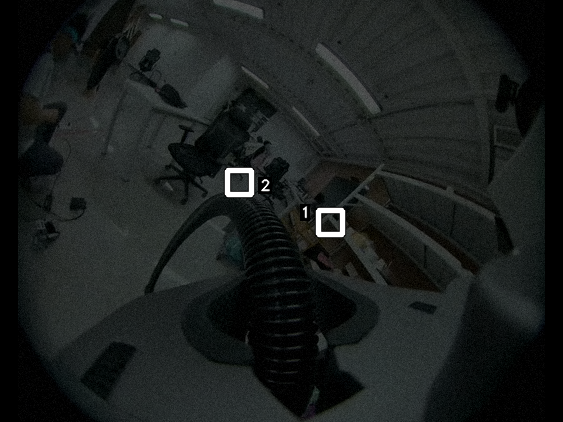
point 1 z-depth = 2.45 metres
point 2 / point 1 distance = 2.30 metres
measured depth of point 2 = 2.97 metres
